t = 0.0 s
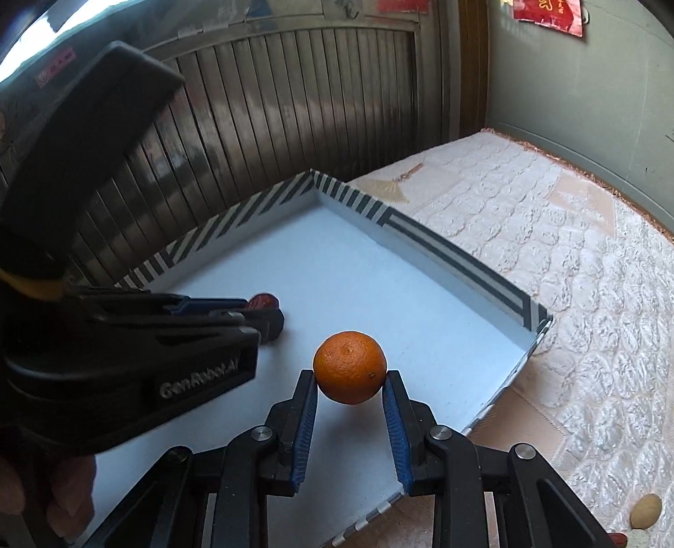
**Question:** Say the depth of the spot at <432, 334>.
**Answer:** 15.4 cm.

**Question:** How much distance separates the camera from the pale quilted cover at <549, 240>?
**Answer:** 20.3 cm.

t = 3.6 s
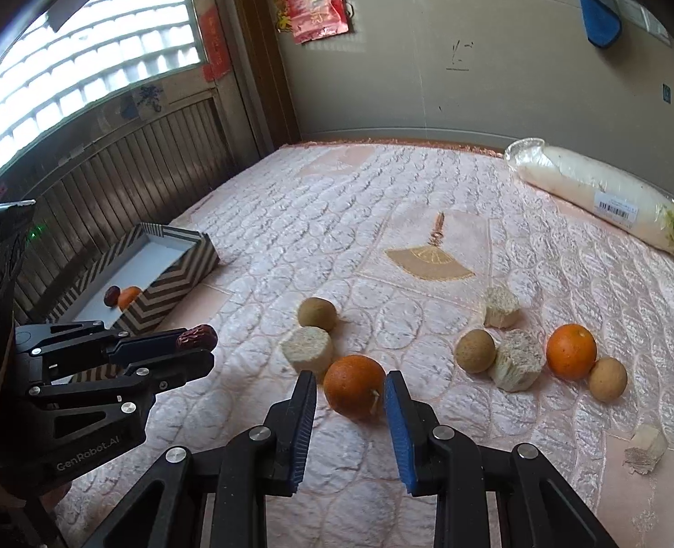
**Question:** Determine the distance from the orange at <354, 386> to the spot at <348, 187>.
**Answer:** 29.3 cm.

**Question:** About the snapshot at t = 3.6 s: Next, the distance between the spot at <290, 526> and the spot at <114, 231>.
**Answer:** 56.7 cm.

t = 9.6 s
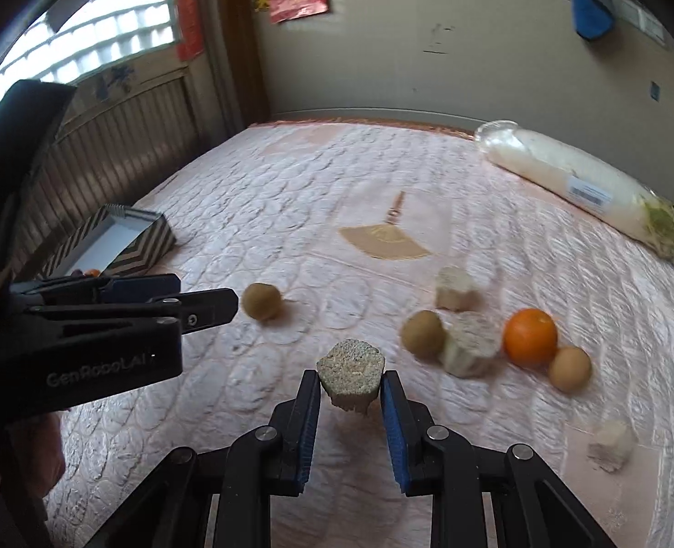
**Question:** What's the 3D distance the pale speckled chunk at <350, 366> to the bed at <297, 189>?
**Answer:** 23.0 cm.

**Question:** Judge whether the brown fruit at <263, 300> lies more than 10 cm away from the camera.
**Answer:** Yes.

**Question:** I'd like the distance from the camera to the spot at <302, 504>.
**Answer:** 9.5 cm.

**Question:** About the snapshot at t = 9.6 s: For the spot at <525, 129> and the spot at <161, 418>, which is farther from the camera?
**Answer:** The spot at <525, 129>.

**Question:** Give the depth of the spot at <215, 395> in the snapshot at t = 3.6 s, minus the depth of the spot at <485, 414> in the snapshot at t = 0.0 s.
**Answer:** 7.3 cm.

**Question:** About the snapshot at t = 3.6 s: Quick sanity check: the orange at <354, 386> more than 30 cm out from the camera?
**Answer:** No.

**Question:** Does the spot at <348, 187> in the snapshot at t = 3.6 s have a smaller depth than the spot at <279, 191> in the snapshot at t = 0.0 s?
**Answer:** No.

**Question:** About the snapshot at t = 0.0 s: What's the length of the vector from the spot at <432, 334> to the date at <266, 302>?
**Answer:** 10.1 cm.

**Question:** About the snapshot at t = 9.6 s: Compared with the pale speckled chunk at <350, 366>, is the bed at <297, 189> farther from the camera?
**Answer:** Yes.

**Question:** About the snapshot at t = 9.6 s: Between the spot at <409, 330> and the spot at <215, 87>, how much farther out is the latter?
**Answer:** 42.7 cm.

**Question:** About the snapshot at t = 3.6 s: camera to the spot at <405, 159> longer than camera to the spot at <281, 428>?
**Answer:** Yes.

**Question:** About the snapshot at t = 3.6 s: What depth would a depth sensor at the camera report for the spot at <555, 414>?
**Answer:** 10.7 cm.

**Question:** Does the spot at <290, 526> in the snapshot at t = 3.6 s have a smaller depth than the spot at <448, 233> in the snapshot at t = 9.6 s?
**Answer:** Yes.

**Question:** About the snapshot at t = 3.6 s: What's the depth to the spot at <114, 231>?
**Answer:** 42.1 cm.

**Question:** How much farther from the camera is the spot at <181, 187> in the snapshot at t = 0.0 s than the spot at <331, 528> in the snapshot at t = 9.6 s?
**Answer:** 19.8 cm.

